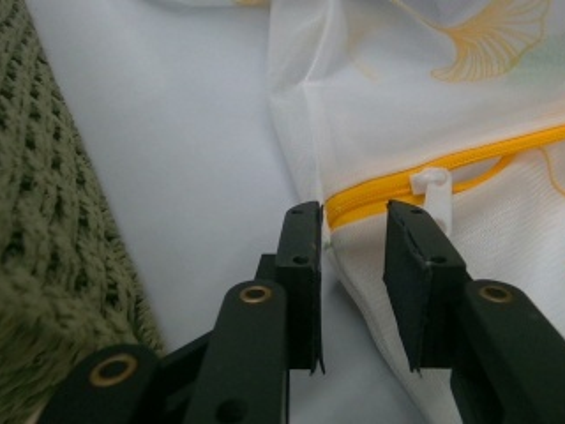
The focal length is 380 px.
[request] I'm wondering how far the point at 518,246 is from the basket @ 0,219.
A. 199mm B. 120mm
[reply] B.
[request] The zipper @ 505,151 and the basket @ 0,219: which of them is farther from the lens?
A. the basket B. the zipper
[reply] B.
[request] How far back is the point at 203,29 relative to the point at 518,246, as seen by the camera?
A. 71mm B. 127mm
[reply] B.
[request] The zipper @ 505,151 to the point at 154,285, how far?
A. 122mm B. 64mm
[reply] A.
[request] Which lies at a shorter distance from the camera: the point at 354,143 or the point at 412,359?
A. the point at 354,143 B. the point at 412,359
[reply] B.
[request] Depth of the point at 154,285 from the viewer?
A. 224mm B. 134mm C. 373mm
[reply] B.
